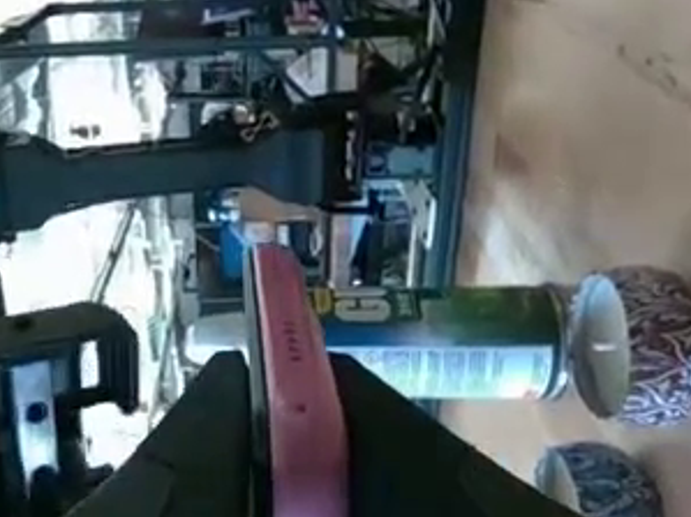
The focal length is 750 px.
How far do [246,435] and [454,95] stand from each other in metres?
0.573

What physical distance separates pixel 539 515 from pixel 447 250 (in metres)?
0.624

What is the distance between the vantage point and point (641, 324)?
305mm

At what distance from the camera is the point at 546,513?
0.066 m

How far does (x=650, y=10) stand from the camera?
1.196 feet

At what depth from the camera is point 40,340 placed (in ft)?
0.621

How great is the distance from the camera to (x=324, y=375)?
0.292ft

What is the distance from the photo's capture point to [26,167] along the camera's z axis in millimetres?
530

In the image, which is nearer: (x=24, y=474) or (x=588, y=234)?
(x=24, y=474)

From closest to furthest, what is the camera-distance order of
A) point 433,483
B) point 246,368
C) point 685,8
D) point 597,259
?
point 433,483
point 246,368
point 685,8
point 597,259

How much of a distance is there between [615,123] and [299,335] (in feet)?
1.116

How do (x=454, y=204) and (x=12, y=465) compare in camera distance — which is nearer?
(x=12, y=465)

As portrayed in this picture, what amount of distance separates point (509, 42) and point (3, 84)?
5.083 metres

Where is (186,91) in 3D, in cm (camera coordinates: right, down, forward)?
(-76.9, -80.3, 351.5)

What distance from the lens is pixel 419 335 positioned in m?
0.436

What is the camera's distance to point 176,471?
0.068 metres

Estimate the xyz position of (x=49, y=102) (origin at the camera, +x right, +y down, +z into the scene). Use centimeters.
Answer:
(-208.8, -110.5, 502.4)

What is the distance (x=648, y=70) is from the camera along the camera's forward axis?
36.7cm

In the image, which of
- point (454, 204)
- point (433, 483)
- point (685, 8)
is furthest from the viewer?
point (454, 204)

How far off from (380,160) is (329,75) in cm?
156.8

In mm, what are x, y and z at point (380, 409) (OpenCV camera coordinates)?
(4, 17, 86)

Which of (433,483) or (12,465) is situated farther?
(12,465)

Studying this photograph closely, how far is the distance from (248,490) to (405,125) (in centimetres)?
59.6
